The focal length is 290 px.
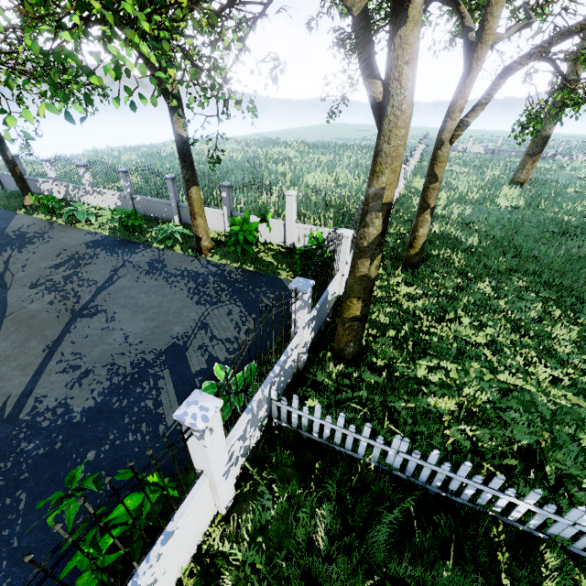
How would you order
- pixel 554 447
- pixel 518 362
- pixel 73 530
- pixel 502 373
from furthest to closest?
pixel 518 362, pixel 502 373, pixel 554 447, pixel 73 530

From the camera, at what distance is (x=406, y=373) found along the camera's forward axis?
699cm

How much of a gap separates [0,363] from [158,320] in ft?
12.5

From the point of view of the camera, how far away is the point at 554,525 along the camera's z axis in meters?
4.31

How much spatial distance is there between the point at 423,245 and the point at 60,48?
10250 millimetres

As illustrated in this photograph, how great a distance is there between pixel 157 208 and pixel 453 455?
54.7ft

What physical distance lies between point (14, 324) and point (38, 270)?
3.68 metres

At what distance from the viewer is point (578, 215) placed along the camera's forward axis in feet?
57.9

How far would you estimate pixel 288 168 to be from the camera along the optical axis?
26797mm

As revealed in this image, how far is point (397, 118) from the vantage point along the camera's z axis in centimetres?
486

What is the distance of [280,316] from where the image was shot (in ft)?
30.7

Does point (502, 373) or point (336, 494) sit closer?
point (336, 494)

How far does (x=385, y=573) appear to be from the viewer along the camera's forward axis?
4.31 metres

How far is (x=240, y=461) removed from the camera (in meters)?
5.23

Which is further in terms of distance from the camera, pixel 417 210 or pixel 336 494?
pixel 417 210

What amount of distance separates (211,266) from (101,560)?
962 cm

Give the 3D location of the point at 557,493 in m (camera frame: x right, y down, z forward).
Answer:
(4.66, 3.54, 5.17)

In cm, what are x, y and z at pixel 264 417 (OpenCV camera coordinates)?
(-58, 250, 586)

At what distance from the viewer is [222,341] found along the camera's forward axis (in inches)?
328

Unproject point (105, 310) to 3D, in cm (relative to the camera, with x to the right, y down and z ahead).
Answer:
(-601, 57, 941)

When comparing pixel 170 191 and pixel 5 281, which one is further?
pixel 170 191

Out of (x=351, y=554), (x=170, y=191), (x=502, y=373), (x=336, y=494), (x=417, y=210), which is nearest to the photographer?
(x=351, y=554)

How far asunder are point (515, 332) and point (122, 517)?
10127 millimetres
